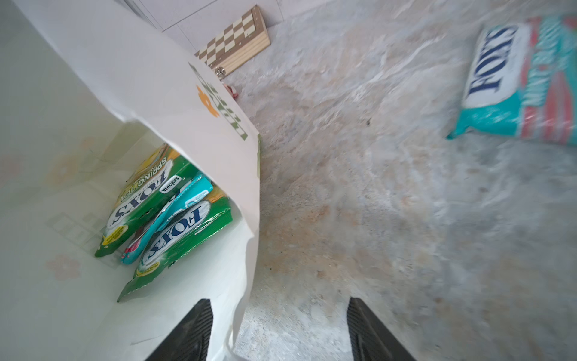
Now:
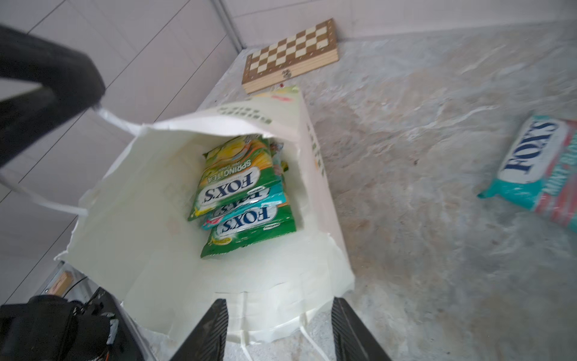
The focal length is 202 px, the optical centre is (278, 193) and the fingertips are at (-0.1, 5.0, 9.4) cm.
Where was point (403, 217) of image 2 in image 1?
[366, 189]
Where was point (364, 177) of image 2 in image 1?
[315, 156]
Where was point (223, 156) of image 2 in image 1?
[140, 169]
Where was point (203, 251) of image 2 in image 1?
[123, 292]
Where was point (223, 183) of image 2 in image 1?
[136, 194]
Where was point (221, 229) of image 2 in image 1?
[148, 256]
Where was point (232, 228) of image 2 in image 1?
[159, 249]
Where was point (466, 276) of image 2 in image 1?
[459, 243]
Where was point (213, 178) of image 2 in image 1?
[126, 194]
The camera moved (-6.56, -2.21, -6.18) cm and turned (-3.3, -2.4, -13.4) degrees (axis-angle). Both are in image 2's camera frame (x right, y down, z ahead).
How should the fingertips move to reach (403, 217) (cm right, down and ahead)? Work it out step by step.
Same point in image 1: (366, 189)
Lens distortion: small
Corrected for the turn = (366, 189) rotated by (3.3, 2.4, 13.4) degrees = (376, 199)
Parallax in x = 376 - 403 = -27 px
Pixels from centre = 376 - 278 = 98 px
Depth = (focal length * move right - pixels from centre * move ahead) / parallax = (202 * (-6.56) - 98 * (-6.18)) / (-27) = (-1325.12 - (-605.64)) / (-27) = -719.48 / (-27) = 26.6 cm
Right of the camera ~ 16.5 cm
Down from the camera ~ 2.9 cm
Offset = (right, down, depth) - fingertips = (16.5, 2.9, 26.6) - (-0.1, 5.0, 9.4) = (16.6, -2.1, 17.2) cm
Would the fingertips close on that exact spot? no
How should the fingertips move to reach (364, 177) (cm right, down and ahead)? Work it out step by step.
Same point in image 1: (315, 156)
Lens distortion: small
Corrected for the turn = (315, 156) rotated by (3.3, 2.4, 13.4) degrees = (333, 154)
Parallax in x = 333 - 364 = -31 px
Pixels from centre = 333 - 278 = 55 px
Depth = (focal length * move right - pixels from centre * move ahead) / parallax = (202 * (-6.56) - 55 * (-6.18)) / (-31) = (-1325.12 - (-339.9)) / (-31) = -985.22 / (-31) = 31.8 cm
Right of the camera = (x - centre x) * depth / focal length = (364 - 278) * 31.8 / 202 = 13.5 cm
Down from the camera = (y - centre y) * depth / focal length = (177 - 193) * 31.8 / 202 = -2.5 cm
Offset = (right, down, depth) - fingertips = (13.5, -2.5, 31.8) - (-0.1, 5.0, 9.4) = (13.6, -7.5, 22.4) cm
Would the fingertips close on that exact spot? no
